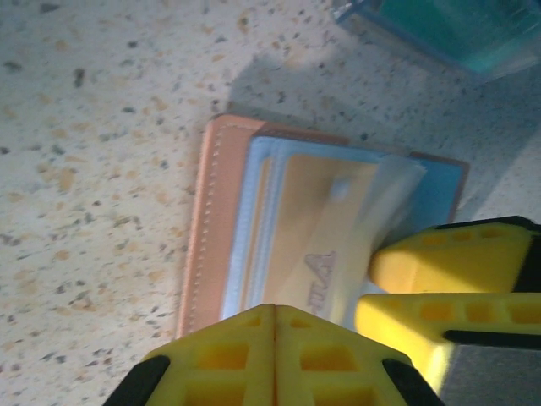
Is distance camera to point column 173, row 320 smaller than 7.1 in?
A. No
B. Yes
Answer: B
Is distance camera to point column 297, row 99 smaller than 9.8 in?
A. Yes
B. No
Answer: A
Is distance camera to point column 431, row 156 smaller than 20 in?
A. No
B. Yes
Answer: B
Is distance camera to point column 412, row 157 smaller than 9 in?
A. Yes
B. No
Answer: A
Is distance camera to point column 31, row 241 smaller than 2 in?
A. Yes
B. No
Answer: B
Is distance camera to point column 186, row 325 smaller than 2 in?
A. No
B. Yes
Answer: A
